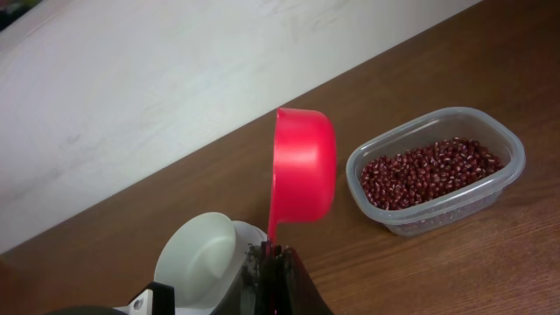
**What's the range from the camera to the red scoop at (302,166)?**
4 in

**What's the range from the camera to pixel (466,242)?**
12 in

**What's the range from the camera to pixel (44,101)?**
23 in

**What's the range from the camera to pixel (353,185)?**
13 in

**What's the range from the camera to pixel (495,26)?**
20 in

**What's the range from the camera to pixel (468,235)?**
12 in

